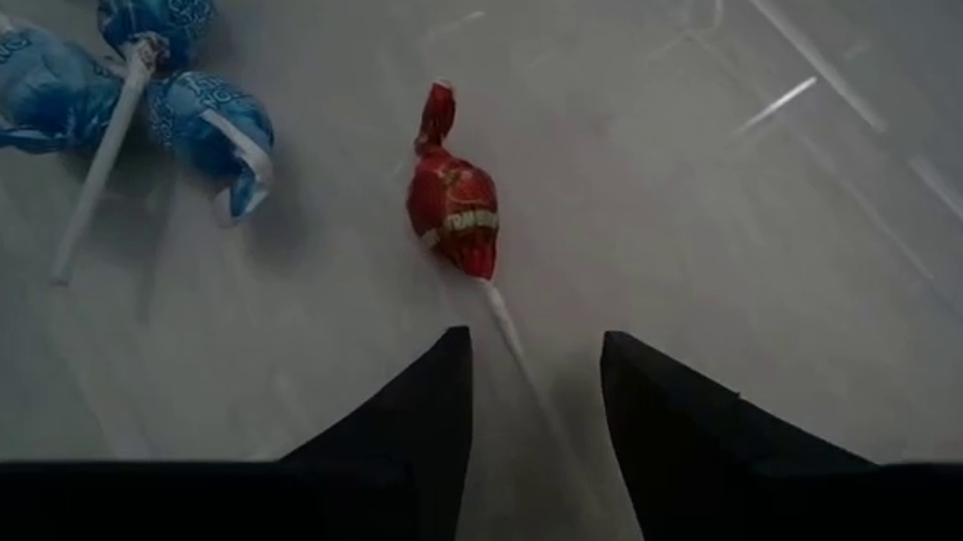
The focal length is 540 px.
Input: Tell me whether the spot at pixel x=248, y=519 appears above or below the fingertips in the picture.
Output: Below.
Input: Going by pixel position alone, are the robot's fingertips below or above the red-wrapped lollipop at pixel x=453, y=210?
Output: Below.
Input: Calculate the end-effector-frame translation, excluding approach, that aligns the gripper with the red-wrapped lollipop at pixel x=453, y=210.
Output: Left 0.018 m, then up 0.028 m.
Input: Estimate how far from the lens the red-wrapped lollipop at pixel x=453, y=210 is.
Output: ~0.106 m.
